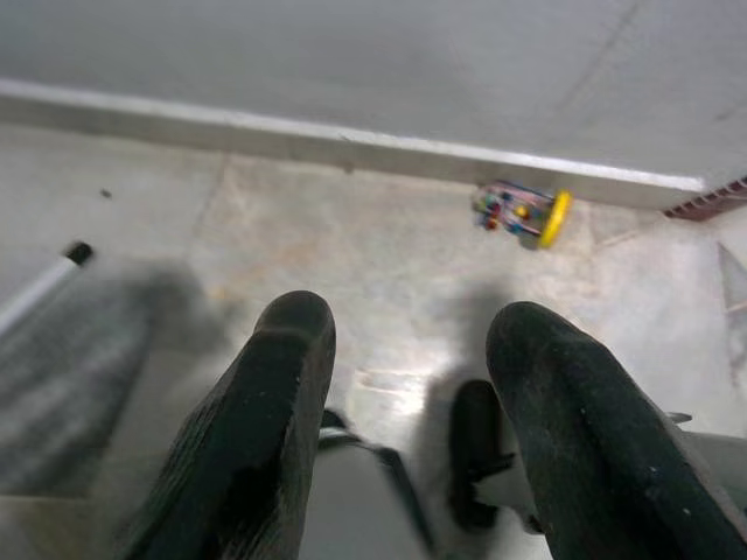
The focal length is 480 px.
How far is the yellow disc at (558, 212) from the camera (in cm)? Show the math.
Actual size ≈ 8.0 cm
Edge pixels: (544, 247), (567, 191)
Size in the image = sqrt((567 - 544)^2 + (247 - 191)^2) = 61 px
Depth = focal length * actual size / size in the image = 480 * 8.0 / 61 = 63.0 cm
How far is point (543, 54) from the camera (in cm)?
44.1
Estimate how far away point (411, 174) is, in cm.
70.3
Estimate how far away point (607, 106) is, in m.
0.509
